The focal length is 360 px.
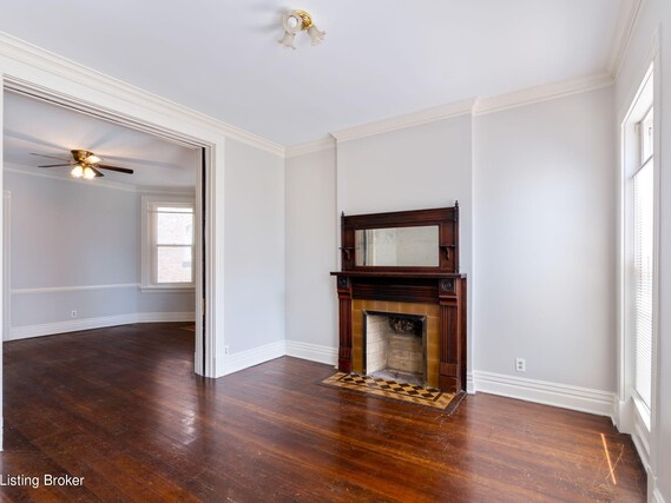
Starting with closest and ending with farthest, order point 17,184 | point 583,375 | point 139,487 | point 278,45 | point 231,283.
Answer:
point 139,487, point 278,45, point 583,375, point 231,283, point 17,184

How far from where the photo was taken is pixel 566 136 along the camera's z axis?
9.72 feet

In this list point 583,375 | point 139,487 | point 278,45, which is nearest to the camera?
point 139,487

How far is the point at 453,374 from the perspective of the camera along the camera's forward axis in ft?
10.8

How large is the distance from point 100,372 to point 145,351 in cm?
89

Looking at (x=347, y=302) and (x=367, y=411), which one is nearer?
(x=367, y=411)

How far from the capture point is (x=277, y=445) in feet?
7.83

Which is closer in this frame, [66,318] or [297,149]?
[297,149]

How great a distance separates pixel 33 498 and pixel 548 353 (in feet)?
11.8

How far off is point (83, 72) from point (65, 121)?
1.40m

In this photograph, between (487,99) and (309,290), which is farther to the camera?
(309,290)

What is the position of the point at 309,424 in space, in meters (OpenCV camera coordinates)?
(-0.20, 1.31, 2.68)

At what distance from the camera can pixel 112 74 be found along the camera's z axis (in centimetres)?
275

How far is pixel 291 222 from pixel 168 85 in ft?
6.89

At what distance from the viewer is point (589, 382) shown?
9.45 ft

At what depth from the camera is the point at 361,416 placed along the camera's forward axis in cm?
281

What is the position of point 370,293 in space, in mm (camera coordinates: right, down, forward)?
(374, 451, 3783)

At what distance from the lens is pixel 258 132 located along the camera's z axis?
406 cm

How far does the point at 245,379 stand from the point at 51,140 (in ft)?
12.2

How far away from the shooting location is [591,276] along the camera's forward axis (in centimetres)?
287

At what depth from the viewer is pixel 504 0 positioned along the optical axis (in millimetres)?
2020

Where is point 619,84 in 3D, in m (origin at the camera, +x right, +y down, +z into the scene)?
(2.05, -1.21, 2.61)

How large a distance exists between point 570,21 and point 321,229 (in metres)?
2.89
